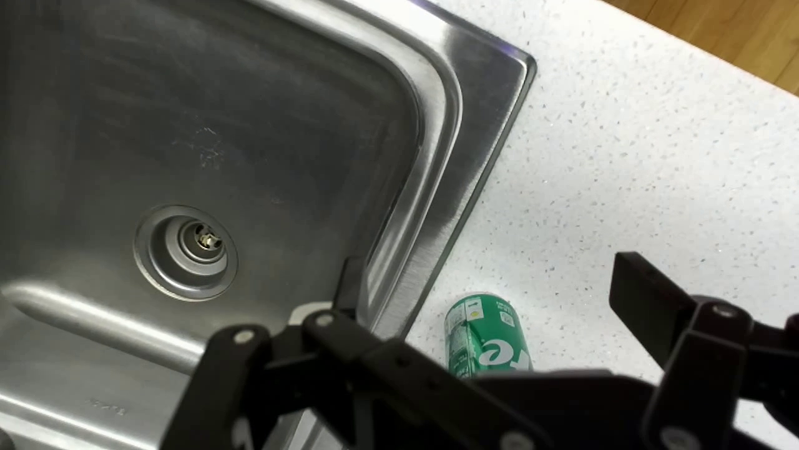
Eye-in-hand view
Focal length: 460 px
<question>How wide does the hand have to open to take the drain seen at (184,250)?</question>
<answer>Roughly 11.0 centimeters.</answer>
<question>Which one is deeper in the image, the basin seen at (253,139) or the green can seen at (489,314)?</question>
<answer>The basin, it's more distant.</answer>
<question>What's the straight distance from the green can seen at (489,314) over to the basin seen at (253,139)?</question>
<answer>Somewhere around 27.2 centimeters.</answer>
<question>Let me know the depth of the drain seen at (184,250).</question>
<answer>Roughly 50.0 centimeters from the viewpoint.</answer>
